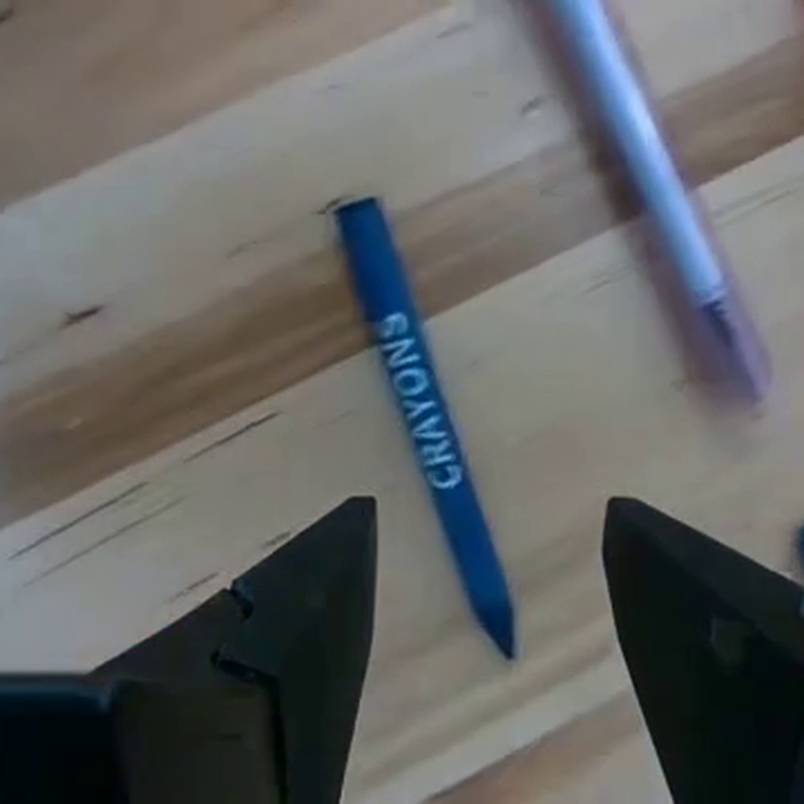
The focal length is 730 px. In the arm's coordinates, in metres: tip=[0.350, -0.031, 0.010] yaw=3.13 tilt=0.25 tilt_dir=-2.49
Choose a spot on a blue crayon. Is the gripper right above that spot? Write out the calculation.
Blue crayon: pixel (427, 465)
Going straight down, the gripper lands at: (470, 491)
Error right in the image ≈ -0.007 m
Error up in the image ≈ 0.005 m
Image right, in the arm's axes = (cos(yaw), sin(yaw)) = (cos(3.13), sin(3.13)) = (-1.000, 0.012)
Image up, in the arm's axes = (-sin(yaw), cos(yaw)) = (-0.012, -1.000)
Move = error right × image right + error up × image up = -0.007 × (-1.000, 0.012) + 0.005 × (-0.012, -1.000) = (0.007, -0.005) m
Target = tip + move = (0.350, -0.031) + (0.007, -0.005) = (0.357, -0.036) m
Distance to move = √(0.007² + (-0.005)²) = 0.009 m
Lined up (within 0.02 m)? 0.009 < 0.02, so yes
